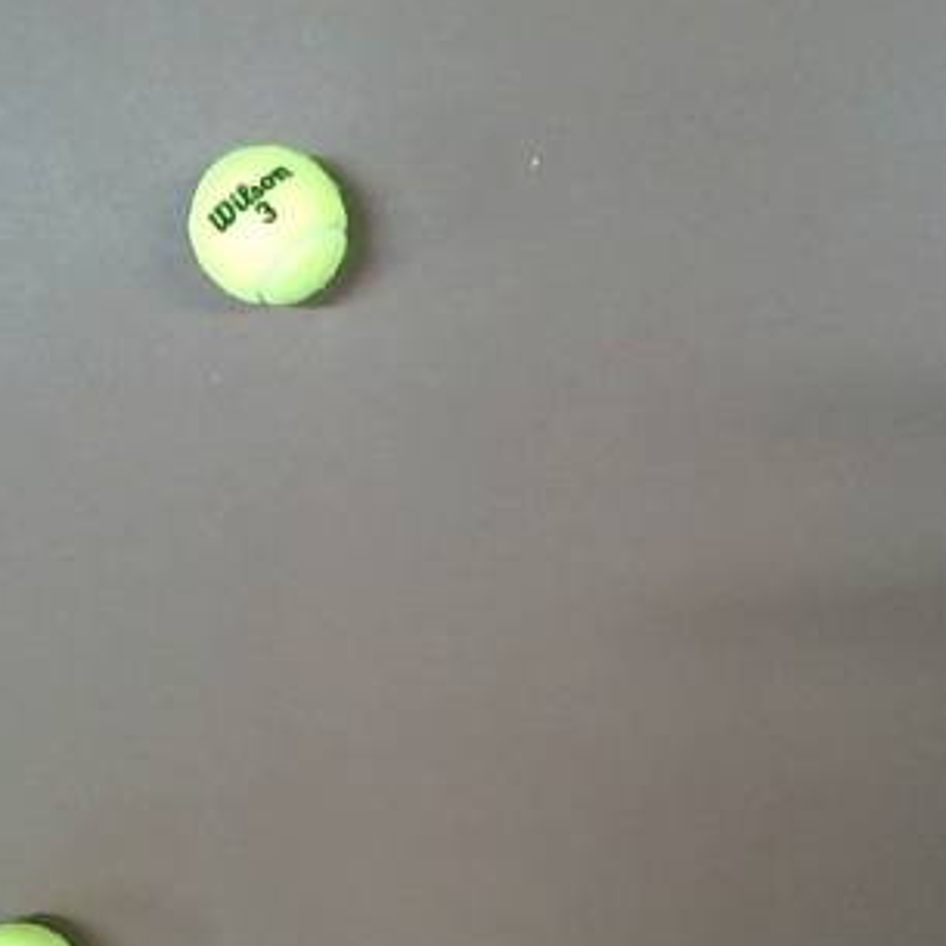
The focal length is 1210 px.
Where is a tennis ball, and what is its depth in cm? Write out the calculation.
Position in the image: (265, 227)
Edge pixels: (190, 224), (345, 224)
Size in the image = 345 − 190 = 155 px
Real size ≈ 6.6 cm
Distance from the camera = focal length × real size / size in the image = 1210 × 6.6 / 155 = 51.5 cm
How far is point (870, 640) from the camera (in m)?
0.613
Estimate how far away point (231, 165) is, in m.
0.511
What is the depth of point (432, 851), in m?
0.647
